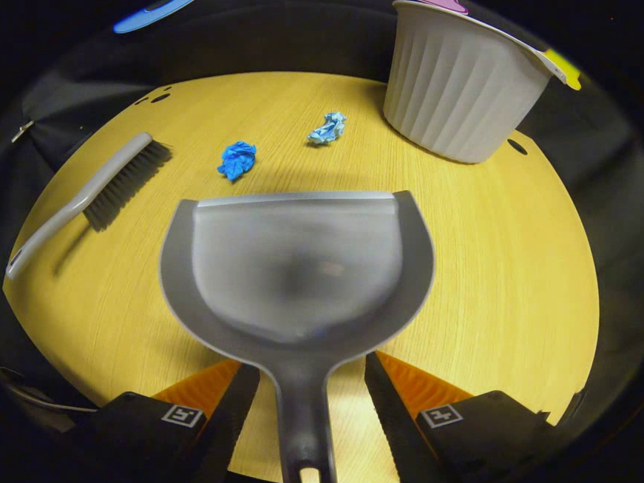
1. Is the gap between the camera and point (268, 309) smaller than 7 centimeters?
No.
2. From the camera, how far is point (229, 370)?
About 11.2 centimeters.
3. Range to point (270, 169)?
Around 24.4 centimeters.
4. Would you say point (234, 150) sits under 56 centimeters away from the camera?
Yes.
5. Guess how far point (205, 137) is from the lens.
I'd estimate 27.6 centimeters.
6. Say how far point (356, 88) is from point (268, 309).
About 47.2 centimeters.
